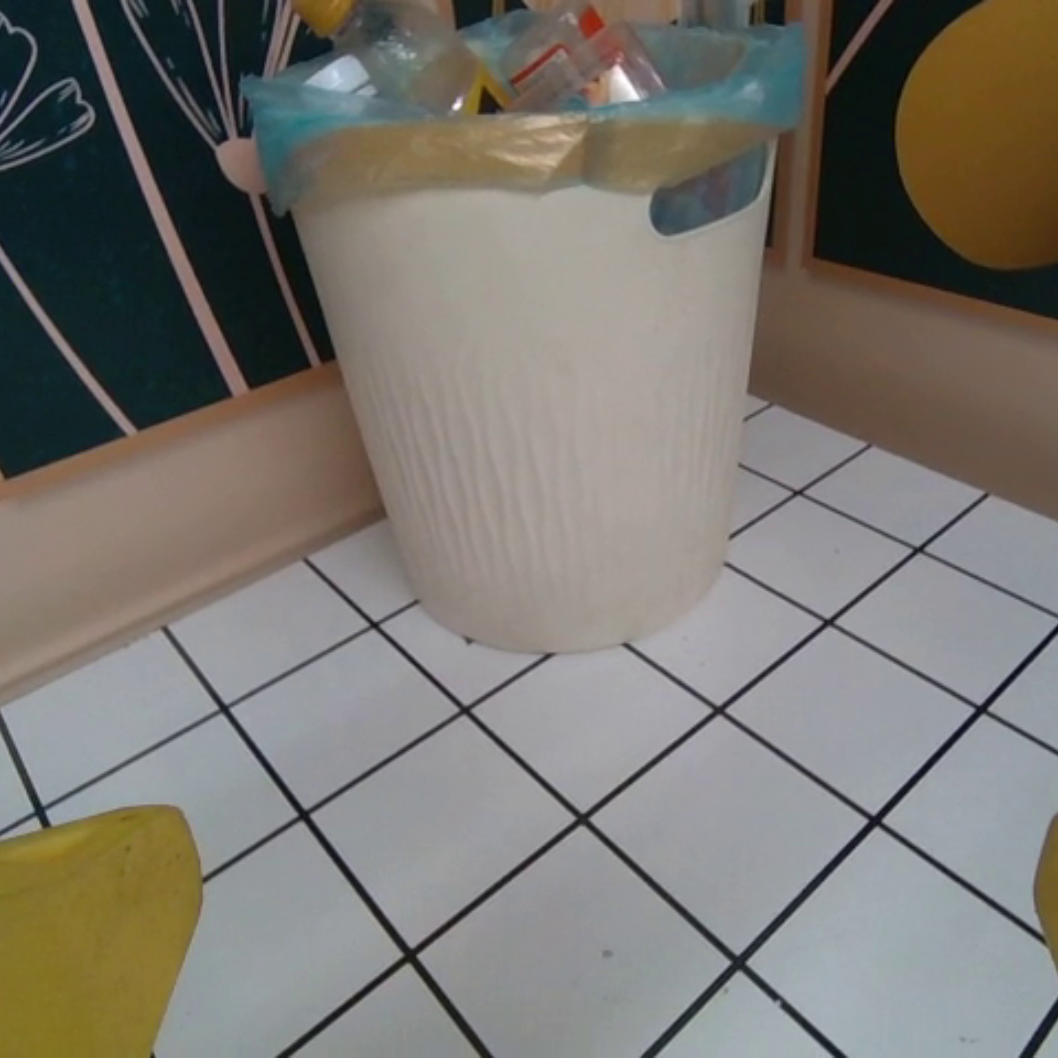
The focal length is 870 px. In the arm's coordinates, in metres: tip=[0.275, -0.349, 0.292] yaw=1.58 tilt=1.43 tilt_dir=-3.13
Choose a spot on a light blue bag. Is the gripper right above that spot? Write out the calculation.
Light blue bag: pixel (322, 109)
Going straight down, the gripper lands: below the image
Gap right in the image: about -0.116 m
Gap up in the image: about 0.328 m
Image right, in the arm's axes = (cos(yaw), sin(yaw)) = (cos(1.58), sin(1.58)) = (-0.009, 1.000)
Image up, in the arm's axes = (-sin(yaw), cos(yaw)) = (-1.000, -0.009)
Move = gap right * image right + gap up * image up = -0.116 * (-0.009, 1.000) + 0.328 * (-1.000, -0.009) = (-0.327, -0.119) m
New position = tip + move = (0.275, -0.349) + (-0.327, -0.119) = (-0.052, -0.468) m
Distance to move = sqrt((-0.327)^2 + (-0.119)^2) = 0.348 m
Lined up (within 0.02 m)? 0.348 >= 0.02, so no
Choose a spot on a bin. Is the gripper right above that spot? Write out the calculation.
Bin: pixel (543, 375)
Going straight down, the gripper lands: below the image
Gap right in the image: about -0.033 m
Gap up in the image: about 0.307 m
Image right, in the arm's axes = (cos(yaw), sin(yaw)) = (cos(1.58), sin(1.58)) = (-0.009, 1.000)
Image up, in the arm's axes = (-sin(yaw), cos(yaw)) = (-1.000, -0.009)
Move = gap right * image right + gap up * image up = -0.033 * (-0.009, 1.000) + 0.307 * (-1.000, -0.009) = (-0.307, -0.036) m
New position = tip + move = (0.275, -0.349) + (-0.307, -0.036) = (-0.032, -0.385) m
Distance to move = sqrt((-0.307)^2 + (-0.036)^2) = 0.309 m
Lined up (within 0.02 m)? 0.309 >= 0.02, so no
